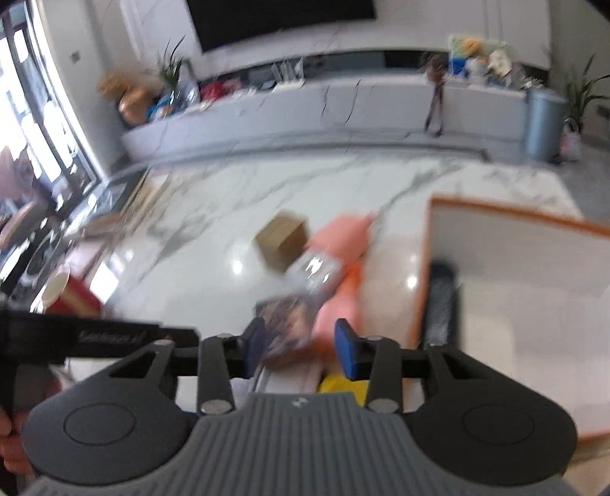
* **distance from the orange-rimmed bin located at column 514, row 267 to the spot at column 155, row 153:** 263 centimetres.
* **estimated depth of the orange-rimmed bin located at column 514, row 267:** 27 centimetres.
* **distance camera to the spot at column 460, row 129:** 141 centimetres.
